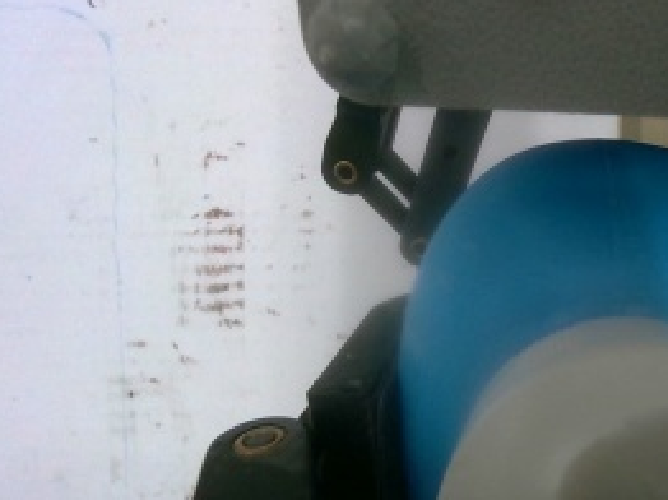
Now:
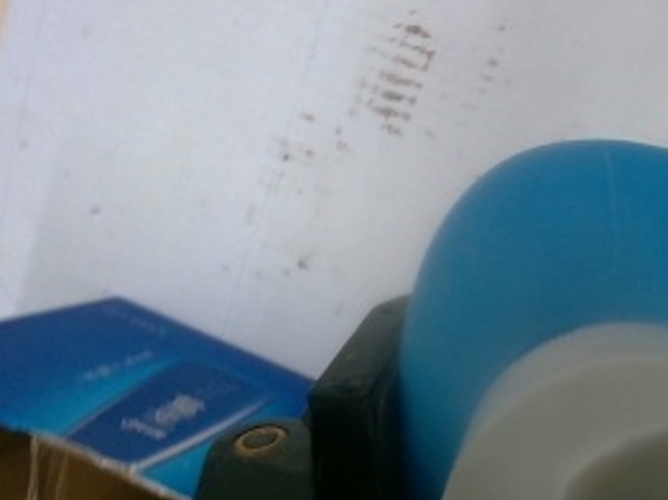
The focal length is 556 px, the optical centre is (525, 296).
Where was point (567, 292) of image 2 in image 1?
moved
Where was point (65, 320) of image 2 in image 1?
out of view
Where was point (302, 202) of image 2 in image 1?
[165, 435]
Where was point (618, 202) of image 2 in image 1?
moved
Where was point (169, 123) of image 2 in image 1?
out of view
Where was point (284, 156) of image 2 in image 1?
[128, 394]
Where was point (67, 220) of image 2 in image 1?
out of view
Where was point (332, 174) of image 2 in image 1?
[186, 393]
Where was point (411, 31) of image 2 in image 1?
[212, 216]
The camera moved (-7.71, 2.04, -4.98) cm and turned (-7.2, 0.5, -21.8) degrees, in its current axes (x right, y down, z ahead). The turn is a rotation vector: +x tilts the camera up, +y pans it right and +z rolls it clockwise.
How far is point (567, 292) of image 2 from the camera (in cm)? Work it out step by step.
In image 1: it moved, so can't triangulate
Depth by eye ≈ 7.5 cm
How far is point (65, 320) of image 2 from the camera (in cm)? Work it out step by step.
In image 1: out of view, so can't triangulate
Depth by eye ≈ 35.1 cm
